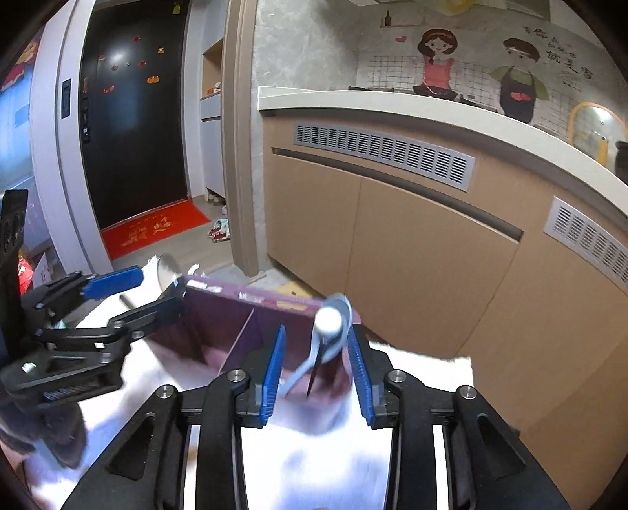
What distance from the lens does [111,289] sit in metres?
0.149

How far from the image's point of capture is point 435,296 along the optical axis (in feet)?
1.939

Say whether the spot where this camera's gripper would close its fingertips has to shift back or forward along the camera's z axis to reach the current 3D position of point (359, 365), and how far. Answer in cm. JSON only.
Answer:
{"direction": "back", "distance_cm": 4.3}

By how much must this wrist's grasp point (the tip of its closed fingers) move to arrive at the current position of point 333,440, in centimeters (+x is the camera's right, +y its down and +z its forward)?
(1.8, 13.8, 6.7)

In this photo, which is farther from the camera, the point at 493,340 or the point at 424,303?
the point at 424,303

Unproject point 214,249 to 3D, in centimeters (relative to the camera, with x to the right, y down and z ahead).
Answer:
(-62.5, -10.3, 141.4)

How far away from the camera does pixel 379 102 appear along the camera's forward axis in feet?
1.520

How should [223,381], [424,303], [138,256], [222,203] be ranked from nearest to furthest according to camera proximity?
[223,381] < [424,303] < [138,256] < [222,203]

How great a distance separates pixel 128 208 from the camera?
5.676 ft

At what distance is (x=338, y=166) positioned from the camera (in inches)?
26.63

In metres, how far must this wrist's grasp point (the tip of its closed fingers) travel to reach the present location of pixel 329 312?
0.052

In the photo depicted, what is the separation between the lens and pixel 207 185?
2010 millimetres

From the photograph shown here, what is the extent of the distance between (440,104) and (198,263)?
135.6 centimetres

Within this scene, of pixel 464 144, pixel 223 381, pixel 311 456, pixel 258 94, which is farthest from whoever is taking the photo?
pixel 258 94

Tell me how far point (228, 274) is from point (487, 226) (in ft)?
3.807

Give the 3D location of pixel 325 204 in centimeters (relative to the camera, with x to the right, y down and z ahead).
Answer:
(3.6, -20.3, 77.8)

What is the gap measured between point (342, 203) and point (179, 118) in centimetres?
196.0

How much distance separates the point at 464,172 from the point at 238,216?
89.7cm

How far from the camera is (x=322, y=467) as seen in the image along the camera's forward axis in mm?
172

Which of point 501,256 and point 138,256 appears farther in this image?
point 138,256

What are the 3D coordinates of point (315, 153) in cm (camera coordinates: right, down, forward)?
(0.2, -36.5, 72.1)

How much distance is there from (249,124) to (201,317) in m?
0.852

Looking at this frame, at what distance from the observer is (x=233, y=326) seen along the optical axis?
229mm

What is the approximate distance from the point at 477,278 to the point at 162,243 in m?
1.769

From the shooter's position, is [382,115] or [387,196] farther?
[387,196]

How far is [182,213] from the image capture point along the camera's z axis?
73.05 inches

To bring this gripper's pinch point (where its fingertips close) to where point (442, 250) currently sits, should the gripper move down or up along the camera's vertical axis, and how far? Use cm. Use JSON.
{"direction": "up", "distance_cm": 7.6}
